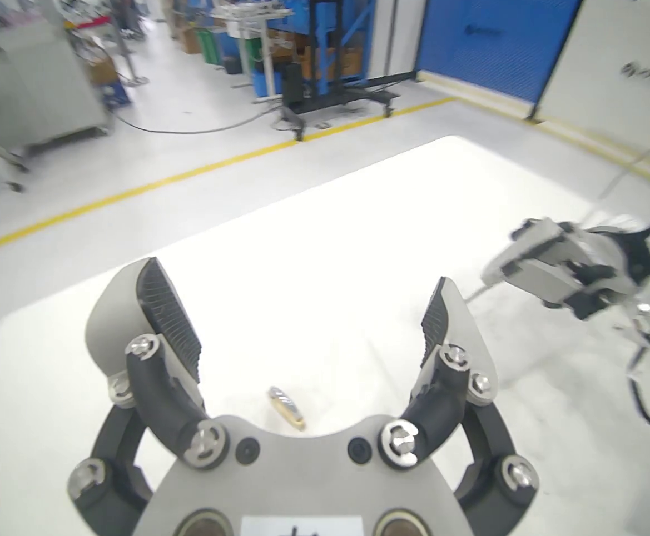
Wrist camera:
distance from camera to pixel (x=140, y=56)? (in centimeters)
403.1 centimeters.
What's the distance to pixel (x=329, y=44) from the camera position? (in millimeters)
2428 millimeters.
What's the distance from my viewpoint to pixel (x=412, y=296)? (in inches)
14.5 inches.
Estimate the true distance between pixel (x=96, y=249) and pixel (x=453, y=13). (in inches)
147.0 inches.
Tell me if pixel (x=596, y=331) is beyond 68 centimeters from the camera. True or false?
False.
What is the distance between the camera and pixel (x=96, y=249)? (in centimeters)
131.2 centimeters.
